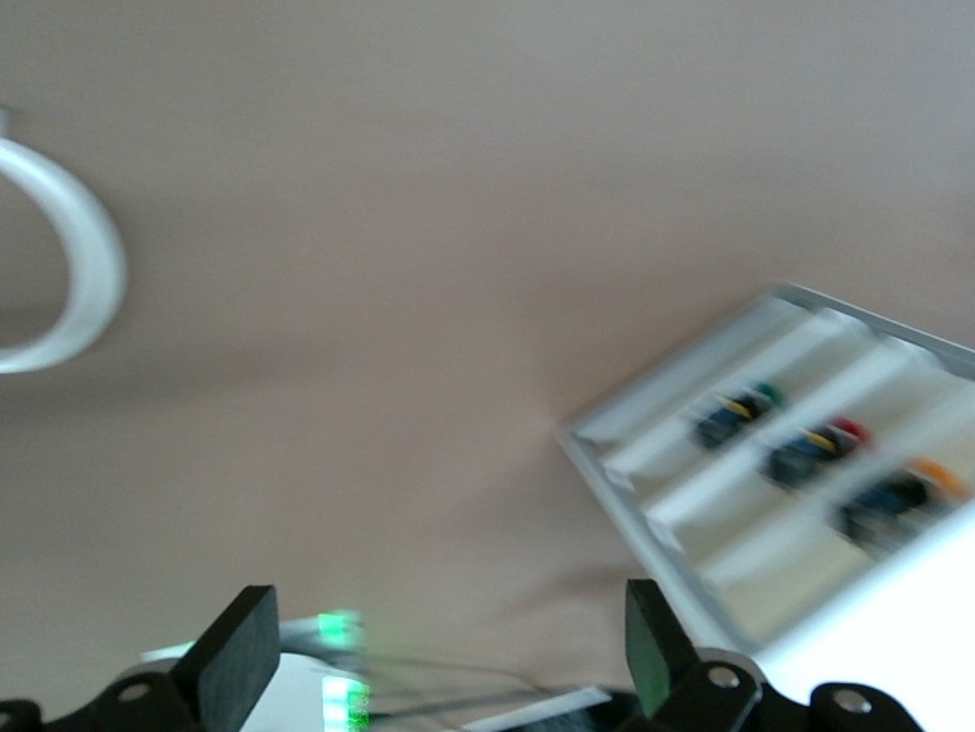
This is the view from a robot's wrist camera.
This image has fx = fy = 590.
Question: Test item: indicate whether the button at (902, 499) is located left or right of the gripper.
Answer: right

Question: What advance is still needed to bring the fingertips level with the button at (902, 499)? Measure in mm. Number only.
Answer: 244

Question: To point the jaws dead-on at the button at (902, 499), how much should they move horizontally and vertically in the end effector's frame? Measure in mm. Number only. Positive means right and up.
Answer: [298, -48]

